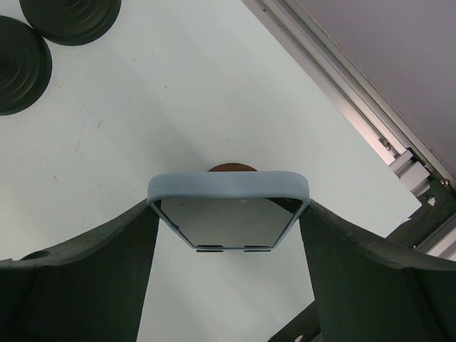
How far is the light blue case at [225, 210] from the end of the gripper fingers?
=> approximately 0.6 inches
